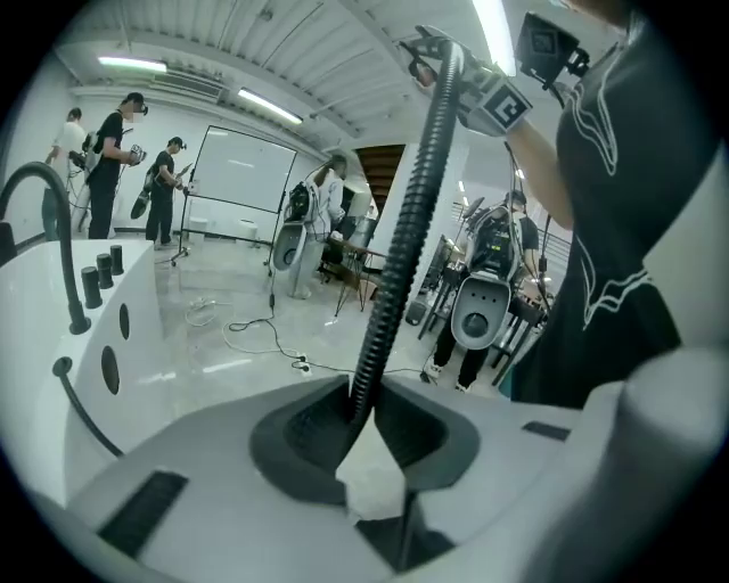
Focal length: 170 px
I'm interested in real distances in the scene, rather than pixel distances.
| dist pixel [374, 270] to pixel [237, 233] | 9.5 ft |
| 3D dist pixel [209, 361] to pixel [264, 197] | 6.4 ft |
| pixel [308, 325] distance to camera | 4.5 ft |
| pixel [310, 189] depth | 4.4 ft |
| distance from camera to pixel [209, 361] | 2.3 ft |
